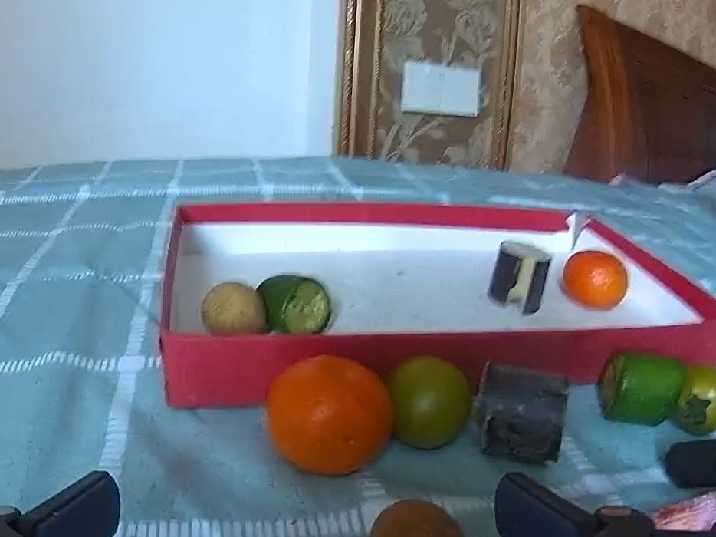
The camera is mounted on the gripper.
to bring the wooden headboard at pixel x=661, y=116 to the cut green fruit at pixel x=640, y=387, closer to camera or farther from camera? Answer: Closer.
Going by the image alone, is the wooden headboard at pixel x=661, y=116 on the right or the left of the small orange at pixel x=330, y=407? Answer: Right.
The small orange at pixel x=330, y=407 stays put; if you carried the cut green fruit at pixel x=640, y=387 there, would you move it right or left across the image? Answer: Left.
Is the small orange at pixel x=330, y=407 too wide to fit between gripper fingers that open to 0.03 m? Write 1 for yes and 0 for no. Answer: 1
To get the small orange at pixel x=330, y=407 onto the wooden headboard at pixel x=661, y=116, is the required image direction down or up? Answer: Up.
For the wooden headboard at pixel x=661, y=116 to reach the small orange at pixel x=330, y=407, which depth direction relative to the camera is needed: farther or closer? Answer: Closer.
